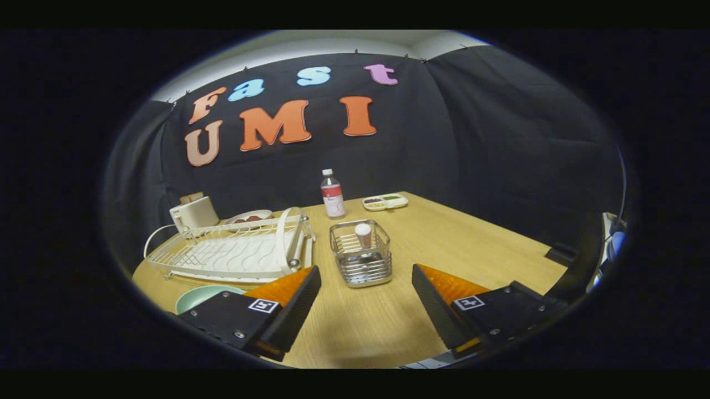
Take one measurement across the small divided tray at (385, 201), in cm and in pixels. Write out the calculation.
Physical span ~ 16.3 cm
Opposite edges: (363, 205), (407, 199)
Span in pixels = sqrt((407 - 363)**2 + (205 - 199)**2) = 44 px
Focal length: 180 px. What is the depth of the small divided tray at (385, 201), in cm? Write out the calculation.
Distance from the camera = focal length * physical span / span in pixels = 180 * 16.3 / 44 = 66.7 cm
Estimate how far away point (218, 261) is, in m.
0.319
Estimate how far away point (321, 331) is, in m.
0.166
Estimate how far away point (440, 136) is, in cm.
82.1
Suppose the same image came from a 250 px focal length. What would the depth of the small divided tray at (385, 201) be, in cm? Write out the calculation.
Distance from the camera = focal length * physical span / span in pixels = 250 * 16.3 / 44 = 92.6 cm
